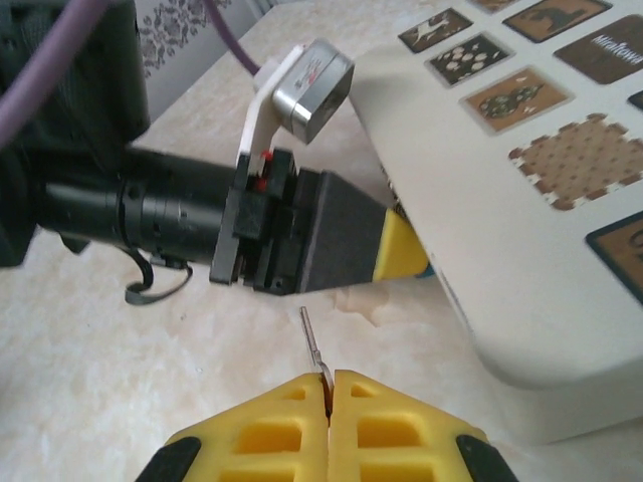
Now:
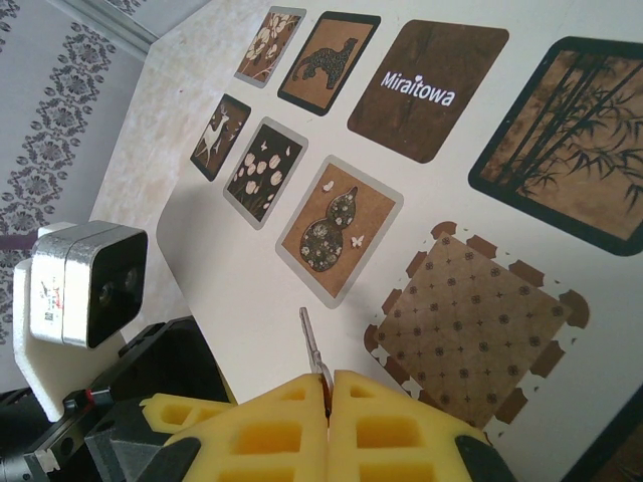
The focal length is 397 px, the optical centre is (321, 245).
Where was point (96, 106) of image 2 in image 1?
[202, 33]
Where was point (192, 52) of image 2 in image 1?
[324, 22]
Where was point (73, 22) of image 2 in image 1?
out of view
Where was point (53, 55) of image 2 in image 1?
out of view
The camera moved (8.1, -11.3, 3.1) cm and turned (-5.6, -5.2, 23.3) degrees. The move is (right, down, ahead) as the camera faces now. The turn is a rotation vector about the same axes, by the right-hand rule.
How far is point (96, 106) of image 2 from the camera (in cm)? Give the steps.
Same point in image 1: (202, 33)
Lens distortion: small
With the camera's turn undone = (202, 33) rotated by (5.6, 5.2, -23.3) degrees = (152, 49)
Shift in y = 49 - 106 = -57 px
Pixels from centre = 49 - 245 = -196 px
Depth = (focal length * move down - pixels from centre * move ahead) / shift = (397 * (-11.3) - (-196) * 3.1) / (-57) = (-4486.1 - (-607.6)) / (-57) = -3878.5 / (-57) = 68.0 cm
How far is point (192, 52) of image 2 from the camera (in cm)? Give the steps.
Same point in image 1: (324, 22)
Lens distortion: small
With the camera's turn undone = (324, 22) rotated by (5.6, 5.2, -23.3) degrees = (259, -19)
Shift in y = -19 - 52 = -71 px
Pixels from centre = -19 - 245 = -264 px
Depth = (focal length * move down - pixels from centre * move ahead) / shift = (397 * (-11.3) - (-264) * 3.1) / (-71) = (-4486.1 - (-818.4)) / (-71) = -3667.7 / (-71) = 51.7 cm
